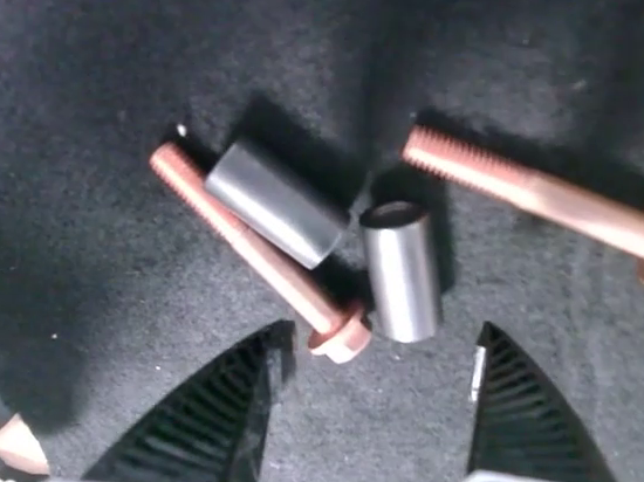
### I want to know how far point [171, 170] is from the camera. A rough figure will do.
145 mm.

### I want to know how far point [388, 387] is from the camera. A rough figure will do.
186 mm.

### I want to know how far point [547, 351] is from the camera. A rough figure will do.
174 mm.

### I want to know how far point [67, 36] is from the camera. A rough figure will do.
136 mm.

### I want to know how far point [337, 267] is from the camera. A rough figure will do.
164 mm.

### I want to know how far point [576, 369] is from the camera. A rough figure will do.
177 mm.

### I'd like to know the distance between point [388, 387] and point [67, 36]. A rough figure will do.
145 mm.

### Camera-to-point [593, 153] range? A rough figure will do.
143 mm.

